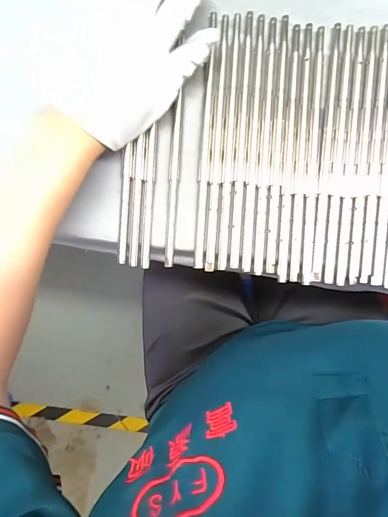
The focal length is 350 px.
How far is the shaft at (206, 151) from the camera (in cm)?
29.7
